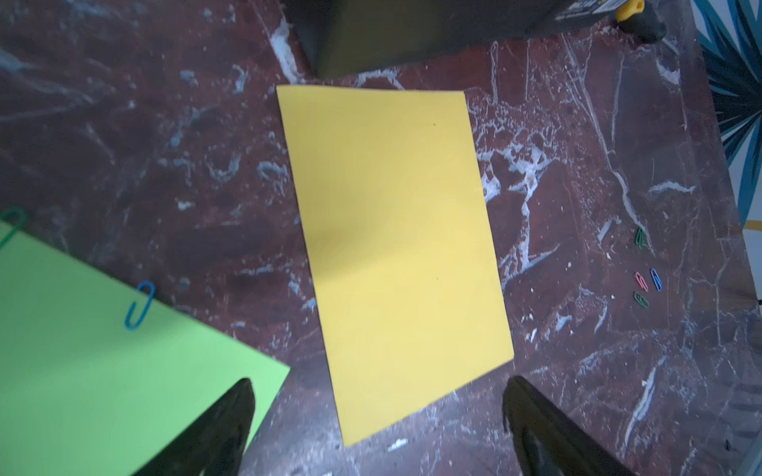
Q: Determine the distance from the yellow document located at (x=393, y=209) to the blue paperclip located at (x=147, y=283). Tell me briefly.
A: Just about 5.6 inches.
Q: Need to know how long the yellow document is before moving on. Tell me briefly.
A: 8.3 inches or so.
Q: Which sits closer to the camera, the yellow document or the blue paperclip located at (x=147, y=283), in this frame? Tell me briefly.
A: Should be the blue paperclip.
